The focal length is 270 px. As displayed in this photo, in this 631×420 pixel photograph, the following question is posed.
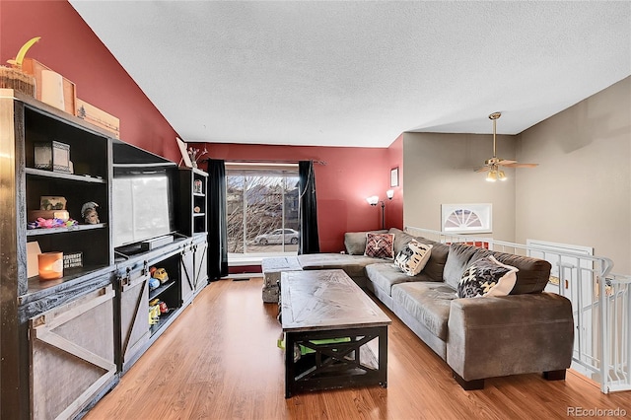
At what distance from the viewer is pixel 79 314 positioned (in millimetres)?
1673

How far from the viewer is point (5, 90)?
4.25 feet

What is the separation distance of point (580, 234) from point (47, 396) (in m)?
5.81

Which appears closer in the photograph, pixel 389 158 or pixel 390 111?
pixel 390 111

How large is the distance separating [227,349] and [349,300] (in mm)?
1268

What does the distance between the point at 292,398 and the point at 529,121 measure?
529 cm

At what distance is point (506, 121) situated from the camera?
439cm

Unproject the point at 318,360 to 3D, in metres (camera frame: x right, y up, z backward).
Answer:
(0.03, -1.10, -1.97)

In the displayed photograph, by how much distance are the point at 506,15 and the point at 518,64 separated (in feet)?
2.90

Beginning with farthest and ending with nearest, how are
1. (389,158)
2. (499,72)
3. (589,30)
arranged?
1. (389,158)
2. (499,72)
3. (589,30)

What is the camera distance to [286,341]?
1869 mm

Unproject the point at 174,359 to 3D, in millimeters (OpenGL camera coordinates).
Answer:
(-1266, -1337, -2404)

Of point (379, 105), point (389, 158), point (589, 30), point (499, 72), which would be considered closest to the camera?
point (589, 30)

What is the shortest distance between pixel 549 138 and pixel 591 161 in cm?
77

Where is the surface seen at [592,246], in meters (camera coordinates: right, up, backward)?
(3.80, -0.51, -3.69)

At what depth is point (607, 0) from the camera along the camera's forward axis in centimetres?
214

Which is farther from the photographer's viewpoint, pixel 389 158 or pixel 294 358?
pixel 389 158

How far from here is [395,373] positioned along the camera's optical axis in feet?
7.19

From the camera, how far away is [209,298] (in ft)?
13.0

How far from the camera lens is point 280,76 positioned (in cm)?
297

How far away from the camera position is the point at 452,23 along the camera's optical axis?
2.24 meters

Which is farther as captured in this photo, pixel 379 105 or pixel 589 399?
pixel 379 105

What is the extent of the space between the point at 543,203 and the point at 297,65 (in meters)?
4.48
